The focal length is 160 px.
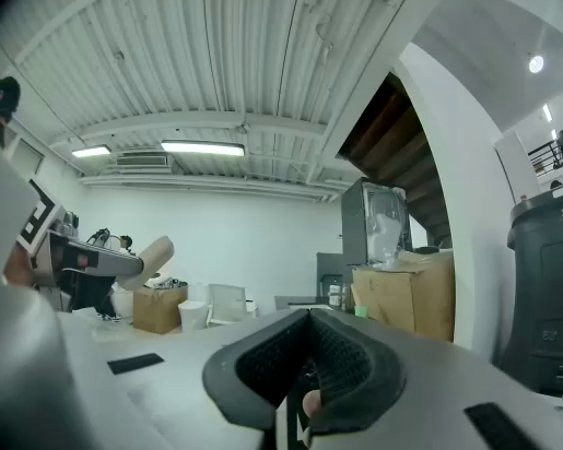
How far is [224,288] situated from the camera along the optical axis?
180.6cm

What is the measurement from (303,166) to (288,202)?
82.6 centimetres

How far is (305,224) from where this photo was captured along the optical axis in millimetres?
3263

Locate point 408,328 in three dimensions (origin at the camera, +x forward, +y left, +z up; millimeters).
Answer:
(472, -492, -421)

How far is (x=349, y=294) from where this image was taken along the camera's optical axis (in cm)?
97.0

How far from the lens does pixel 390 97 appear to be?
1145mm

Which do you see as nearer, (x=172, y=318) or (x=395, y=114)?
(x=395, y=114)

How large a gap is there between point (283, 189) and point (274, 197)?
0.403m

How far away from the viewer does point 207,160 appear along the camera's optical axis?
291.6cm

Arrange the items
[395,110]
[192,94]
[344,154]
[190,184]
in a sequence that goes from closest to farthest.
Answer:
[395,110]
[192,94]
[344,154]
[190,184]

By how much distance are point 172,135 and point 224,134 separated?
2.914 feet

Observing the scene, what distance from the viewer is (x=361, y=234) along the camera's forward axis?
54.03 inches

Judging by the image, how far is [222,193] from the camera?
3303 millimetres

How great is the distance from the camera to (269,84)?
58.28 inches

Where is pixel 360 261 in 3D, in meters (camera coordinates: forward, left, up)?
(1.350, -0.701, -0.333)

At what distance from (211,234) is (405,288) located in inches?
124.36

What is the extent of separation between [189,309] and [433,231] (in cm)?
388.5

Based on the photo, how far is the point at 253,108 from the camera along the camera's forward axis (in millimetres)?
1796

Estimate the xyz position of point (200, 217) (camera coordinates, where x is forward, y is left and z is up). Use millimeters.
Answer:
(3157, 1586, 141)

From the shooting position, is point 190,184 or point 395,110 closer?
point 395,110

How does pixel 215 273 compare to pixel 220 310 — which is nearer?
pixel 220 310

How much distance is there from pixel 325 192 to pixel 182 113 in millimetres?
2581

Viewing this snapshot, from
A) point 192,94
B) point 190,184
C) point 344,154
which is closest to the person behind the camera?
point 192,94
